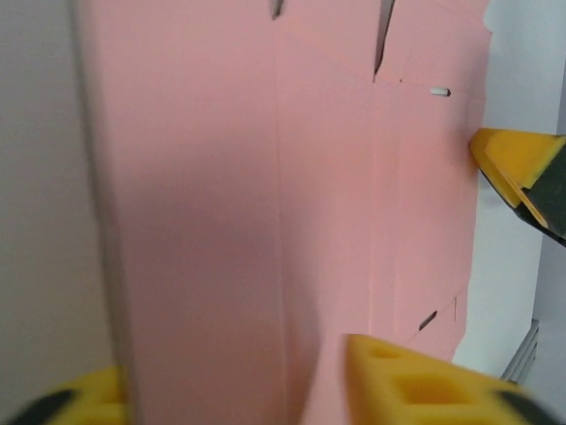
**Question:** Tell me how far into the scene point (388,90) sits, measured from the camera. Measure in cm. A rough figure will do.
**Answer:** The camera is 18 cm from point (388,90).

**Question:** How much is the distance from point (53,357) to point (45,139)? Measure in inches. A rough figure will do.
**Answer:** roughly 2 in

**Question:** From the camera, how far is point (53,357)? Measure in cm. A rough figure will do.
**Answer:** Close to 9 cm.

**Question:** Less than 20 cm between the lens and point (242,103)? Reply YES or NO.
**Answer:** YES

